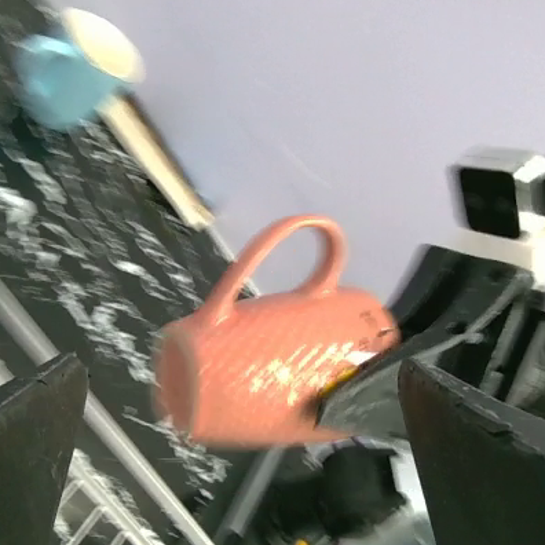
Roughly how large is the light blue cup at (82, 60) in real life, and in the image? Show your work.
Actual size ≈ 12.8 cm
Edges: (23, 104), (120, 33)
Size in the image = sqrt((120 - 23)^2 + (104 - 33)^2) = 120 px
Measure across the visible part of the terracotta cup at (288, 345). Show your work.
Actual size ≈ 10.8 cm
Edges: (194, 440), (347, 287)
Size in the image = sqrt((347 - 194)^2 + (440 - 287)^2) = 216 px
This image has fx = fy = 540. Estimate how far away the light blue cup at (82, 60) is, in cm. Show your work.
Depth = focal length * actual size / size in the image = 540 * 12.8 / 120 = 57.6 cm
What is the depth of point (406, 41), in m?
0.645
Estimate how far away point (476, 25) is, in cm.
61.4
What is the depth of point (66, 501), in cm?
42.5
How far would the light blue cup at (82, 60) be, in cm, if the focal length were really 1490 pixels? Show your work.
Depth = focal length * actual size / size in the image = 1490 * 12.8 / 120 = 158.9 cm
